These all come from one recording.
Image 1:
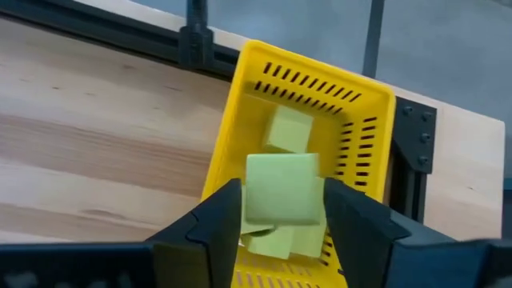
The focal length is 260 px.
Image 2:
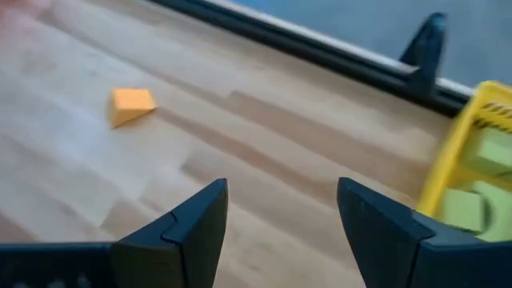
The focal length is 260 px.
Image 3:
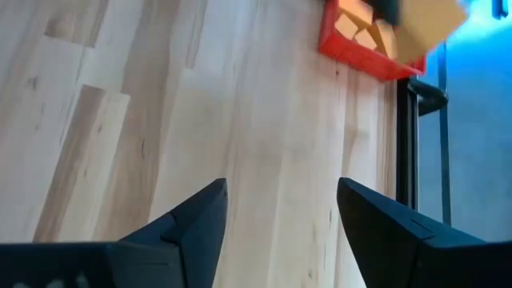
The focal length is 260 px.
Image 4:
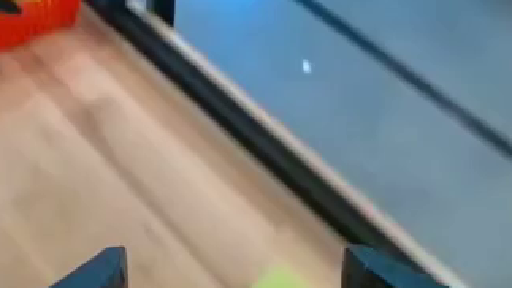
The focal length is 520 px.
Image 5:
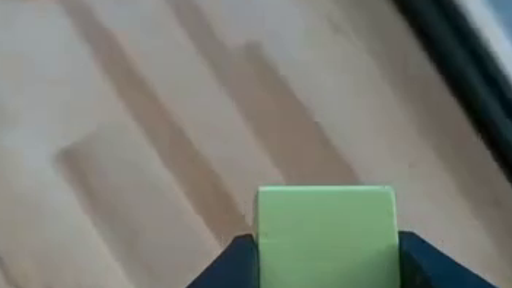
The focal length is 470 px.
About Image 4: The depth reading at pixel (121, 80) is 44cm.
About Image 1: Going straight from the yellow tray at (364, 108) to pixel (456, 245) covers 18cm.
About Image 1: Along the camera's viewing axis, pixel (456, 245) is 4cm out.
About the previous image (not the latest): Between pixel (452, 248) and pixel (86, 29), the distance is 133cm.
